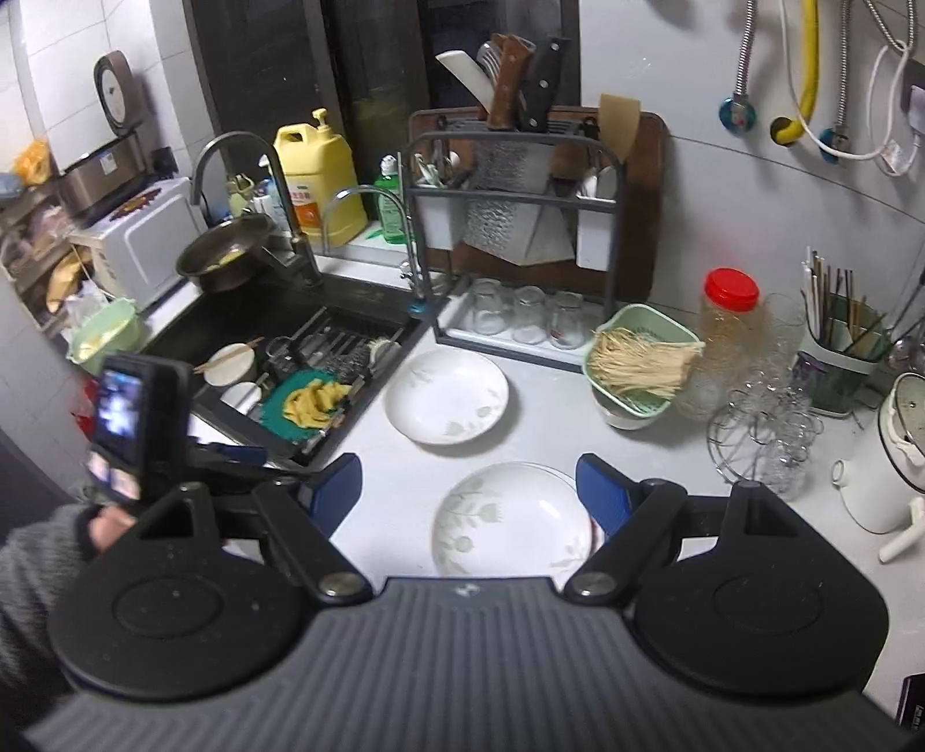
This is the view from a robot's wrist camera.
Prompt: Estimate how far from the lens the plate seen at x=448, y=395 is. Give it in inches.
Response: Approximately 26.2 inches.

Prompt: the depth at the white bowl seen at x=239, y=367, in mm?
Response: Maybe 981 millimeters.

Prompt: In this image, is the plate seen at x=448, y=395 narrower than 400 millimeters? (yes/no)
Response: yes

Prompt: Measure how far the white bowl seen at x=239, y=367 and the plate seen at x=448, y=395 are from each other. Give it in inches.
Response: ~25.1 inches

